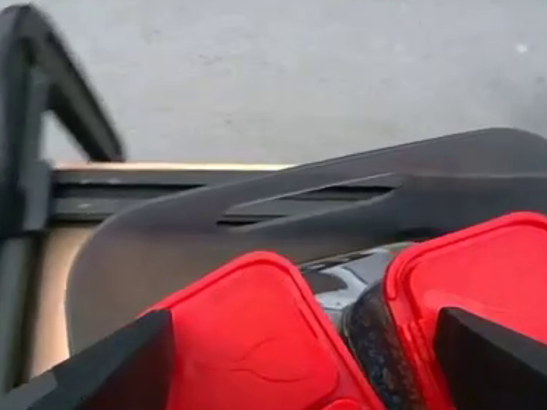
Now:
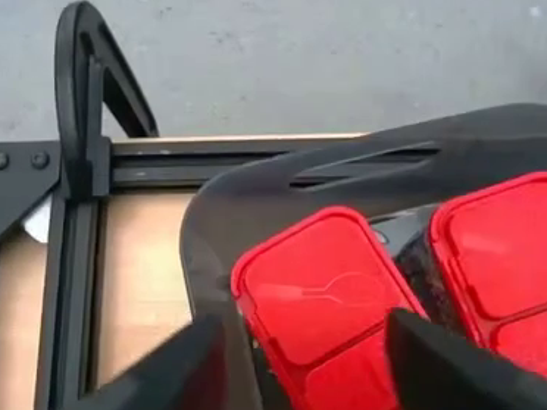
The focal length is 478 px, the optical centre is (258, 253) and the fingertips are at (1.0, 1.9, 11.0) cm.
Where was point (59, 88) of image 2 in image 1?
out of view
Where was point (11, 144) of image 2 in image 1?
out of view
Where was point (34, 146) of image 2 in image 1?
out of view
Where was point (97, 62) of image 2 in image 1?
[42, 75]
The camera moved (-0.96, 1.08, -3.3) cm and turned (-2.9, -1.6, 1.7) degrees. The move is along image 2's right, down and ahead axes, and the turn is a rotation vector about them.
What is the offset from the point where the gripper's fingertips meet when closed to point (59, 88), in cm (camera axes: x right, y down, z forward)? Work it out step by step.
Match in image 1: out of view, so can't triangulate
Estimated depth ≈ 20.3 cm
Right of the camera = (x − centre x) × depth ÷ focal length = (59 − 258) × 20.3 ÷ 478 = -8.5 cm
Down from the camera = (y − centre y) × depth ÷ focal length = (88 − 253) × 20.3 ÷ 478 = -7.0 cm
From the fingertips = (right, down, depth) − fingertips = (-8.5, -7.0, 20.3) − (1.0, 1.9, 11.0) = (-9.5, -8.9, 9.3) cm
Between the fingers? no
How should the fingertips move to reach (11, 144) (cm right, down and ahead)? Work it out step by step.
Match in image 1: out of view, so can't triangulate
Estimated depth ≈ 22.7 cm
Right of the camera = (x − centre x) × depth ÷ focal length = (11 − 258) × 22.7 ÷ 478 = -11.7 cm
Down from the camera = (y − centre y) × depth ÷ focal length = (144 − 253) × 22.7 ÷ 478 = -5.2 cm
From the fingertips = (right, down, depth) − fingertips = (-11.7, -5.2, 22.7) − (1.0, 1.9, 11.0) = (-12.7, -7.1, 11.7) cm
Between the fingers? no
